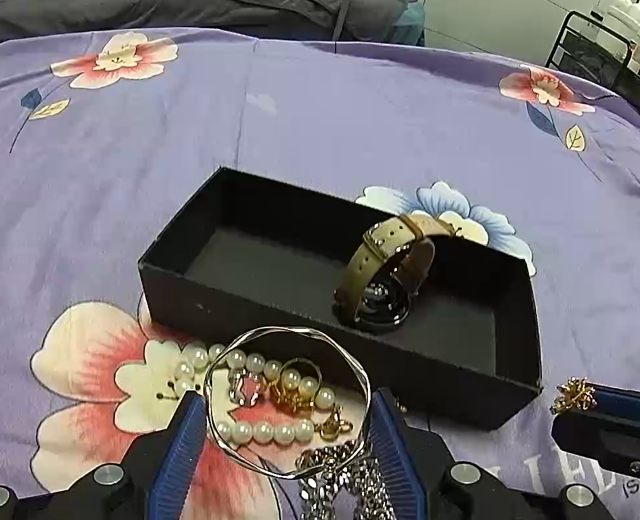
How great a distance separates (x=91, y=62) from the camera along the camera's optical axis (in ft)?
1.363

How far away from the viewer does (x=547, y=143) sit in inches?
16.91

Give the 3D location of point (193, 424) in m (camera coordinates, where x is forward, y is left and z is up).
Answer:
(0.102, 0.035, -0.046)

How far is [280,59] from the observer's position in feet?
1.556

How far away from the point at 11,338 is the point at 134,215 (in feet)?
0.380

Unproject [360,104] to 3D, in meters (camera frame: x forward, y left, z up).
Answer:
(0.414, -0.045, 0.168)

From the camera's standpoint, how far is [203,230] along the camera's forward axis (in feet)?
0.779

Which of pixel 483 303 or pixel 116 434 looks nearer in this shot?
pixel 116 434

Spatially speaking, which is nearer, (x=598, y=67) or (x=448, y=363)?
(x=448, y=363)

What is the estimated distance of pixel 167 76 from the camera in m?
0.410

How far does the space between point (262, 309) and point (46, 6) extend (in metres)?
1.214

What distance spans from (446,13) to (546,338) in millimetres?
1371

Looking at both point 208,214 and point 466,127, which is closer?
point 208,214

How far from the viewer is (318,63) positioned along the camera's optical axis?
1.573 feet

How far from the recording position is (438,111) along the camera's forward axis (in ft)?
1.421

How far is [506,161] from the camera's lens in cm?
38.2

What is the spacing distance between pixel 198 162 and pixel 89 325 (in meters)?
0.164

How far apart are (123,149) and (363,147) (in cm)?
20.9

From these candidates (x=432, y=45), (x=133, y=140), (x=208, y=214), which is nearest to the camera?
(x=208, y=214)

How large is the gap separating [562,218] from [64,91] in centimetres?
53.3

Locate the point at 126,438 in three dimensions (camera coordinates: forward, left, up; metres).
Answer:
(0.149, 0.084, -0.077)

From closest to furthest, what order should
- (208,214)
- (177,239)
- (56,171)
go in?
1. (177,239)
2. (208,214)
3. (56,171)

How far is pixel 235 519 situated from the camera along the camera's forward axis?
0.450 feet
